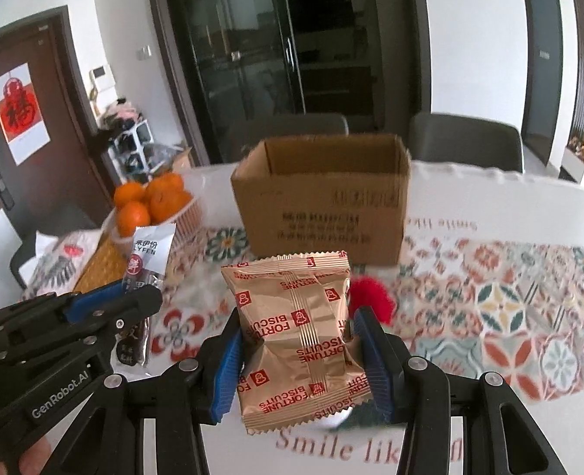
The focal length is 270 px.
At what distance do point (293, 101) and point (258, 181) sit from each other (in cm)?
135.4

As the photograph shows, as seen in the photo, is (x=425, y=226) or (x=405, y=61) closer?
(x=425, y=226)

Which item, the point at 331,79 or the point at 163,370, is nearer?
the point at 163,370

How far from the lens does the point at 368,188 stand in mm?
300

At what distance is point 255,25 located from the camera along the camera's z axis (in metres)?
1.184

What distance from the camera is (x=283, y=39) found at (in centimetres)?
120.4

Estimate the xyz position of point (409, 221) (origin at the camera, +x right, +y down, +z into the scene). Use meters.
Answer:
(0.212, -0.030, 0.451)

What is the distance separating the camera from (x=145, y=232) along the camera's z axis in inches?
6.52

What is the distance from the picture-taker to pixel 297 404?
9.4cm

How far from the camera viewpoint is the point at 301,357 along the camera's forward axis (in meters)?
0.098

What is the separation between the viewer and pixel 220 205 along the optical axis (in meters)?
0.599

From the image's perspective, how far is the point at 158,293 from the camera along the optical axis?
0.489ft

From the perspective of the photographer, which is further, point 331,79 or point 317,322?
point 331,79

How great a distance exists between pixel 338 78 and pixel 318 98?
0.811ft

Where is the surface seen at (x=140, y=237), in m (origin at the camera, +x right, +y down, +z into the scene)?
(-0.104, -0.001, 0.163)

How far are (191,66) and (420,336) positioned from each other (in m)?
1.876

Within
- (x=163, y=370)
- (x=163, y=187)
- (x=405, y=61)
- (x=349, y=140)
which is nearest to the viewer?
(x=163, y=370)

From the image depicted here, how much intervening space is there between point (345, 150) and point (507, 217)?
361mm

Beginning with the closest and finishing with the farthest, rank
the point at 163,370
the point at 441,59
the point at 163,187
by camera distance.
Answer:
the point at 163,370, the point at 163,187, the point at 441,59

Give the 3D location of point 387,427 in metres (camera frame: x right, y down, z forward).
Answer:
(0.097, 0.197, 0.214)

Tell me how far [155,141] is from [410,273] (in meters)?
2.004

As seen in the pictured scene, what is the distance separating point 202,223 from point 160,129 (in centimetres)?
157.4

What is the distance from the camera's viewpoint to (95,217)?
5.602 ft
